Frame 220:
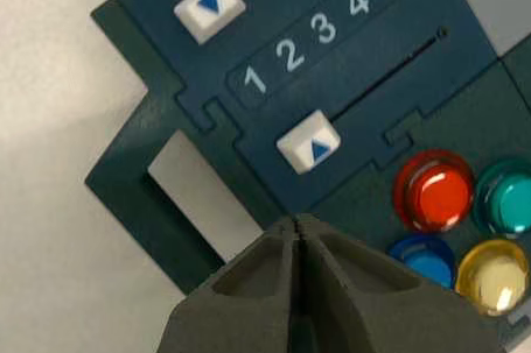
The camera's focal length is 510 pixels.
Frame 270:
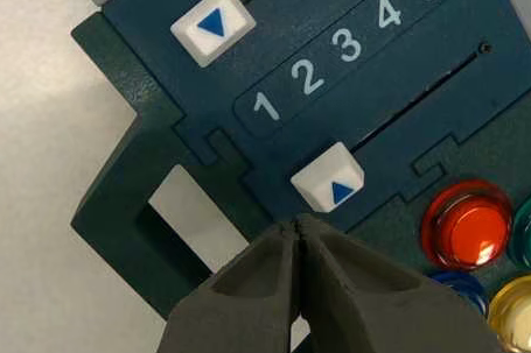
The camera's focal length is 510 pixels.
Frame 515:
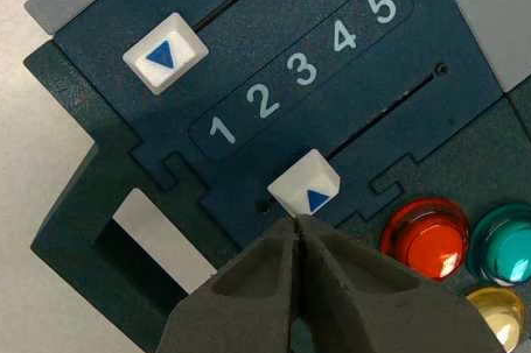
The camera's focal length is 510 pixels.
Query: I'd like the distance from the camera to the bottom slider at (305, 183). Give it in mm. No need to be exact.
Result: 149 millimeters.
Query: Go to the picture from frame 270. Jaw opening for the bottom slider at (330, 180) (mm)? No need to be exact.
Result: That'd be about 19 millimeters.
